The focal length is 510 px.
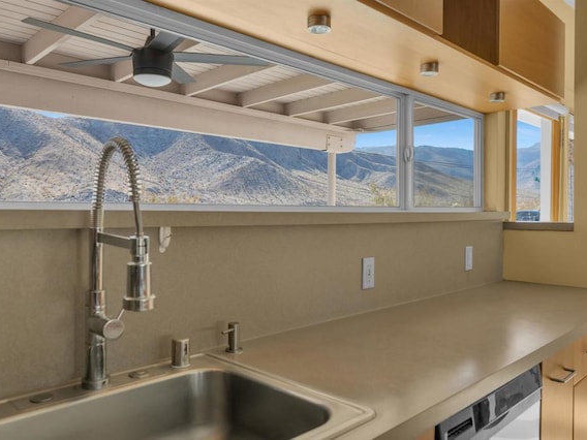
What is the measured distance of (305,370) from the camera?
48.1 inches

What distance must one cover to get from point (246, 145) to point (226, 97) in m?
0.16

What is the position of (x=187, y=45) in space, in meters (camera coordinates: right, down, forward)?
(-0.32, -0.52, 1.52)

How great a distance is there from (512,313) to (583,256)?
90 cm

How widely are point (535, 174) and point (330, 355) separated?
3269 millimetres

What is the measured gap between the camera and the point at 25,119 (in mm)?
1204

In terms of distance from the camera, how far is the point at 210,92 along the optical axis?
5.21 ft

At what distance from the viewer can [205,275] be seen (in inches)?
54.5

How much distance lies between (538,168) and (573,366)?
2.81 meters

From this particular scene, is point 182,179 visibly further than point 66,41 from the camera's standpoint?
Yes

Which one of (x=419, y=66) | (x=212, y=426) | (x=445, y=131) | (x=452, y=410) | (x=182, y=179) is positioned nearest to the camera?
(x=452, y=410)

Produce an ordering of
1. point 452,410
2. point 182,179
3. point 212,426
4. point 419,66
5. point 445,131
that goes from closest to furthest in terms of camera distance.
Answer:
1. point 452,410
2. point 212,426
3. point 182,179
4. point 419,66
5. point 445,131

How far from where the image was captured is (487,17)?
70.8 inches

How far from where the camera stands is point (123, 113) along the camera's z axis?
1.38 m

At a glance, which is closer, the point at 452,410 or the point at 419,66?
the point at 452,410

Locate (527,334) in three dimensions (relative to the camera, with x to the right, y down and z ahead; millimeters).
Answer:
(713, 348, 1548)

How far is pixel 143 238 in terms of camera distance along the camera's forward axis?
1025mm

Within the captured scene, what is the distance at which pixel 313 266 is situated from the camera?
66.4 inches

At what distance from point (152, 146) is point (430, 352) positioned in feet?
3.14

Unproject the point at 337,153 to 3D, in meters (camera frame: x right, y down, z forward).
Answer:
(0.17, -0.26, 2.01)

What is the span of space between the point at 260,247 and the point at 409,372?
22.3 inches

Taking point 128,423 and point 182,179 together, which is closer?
point 128,423

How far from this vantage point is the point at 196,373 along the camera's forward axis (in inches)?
48.4
